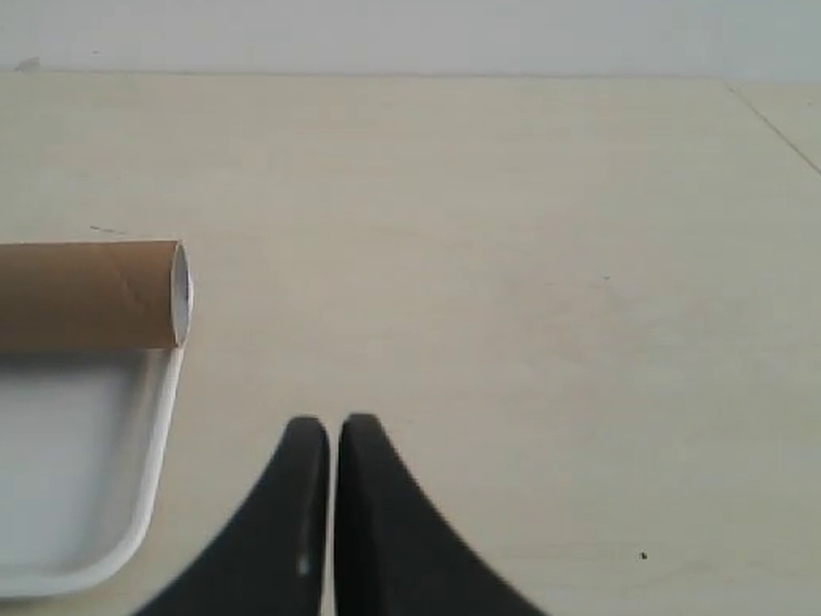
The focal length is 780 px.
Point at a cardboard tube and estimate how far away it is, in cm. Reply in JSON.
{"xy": [18, 296], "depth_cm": 34.3}
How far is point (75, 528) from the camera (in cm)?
30.7
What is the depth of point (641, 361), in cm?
39.1
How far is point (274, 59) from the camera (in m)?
0.650
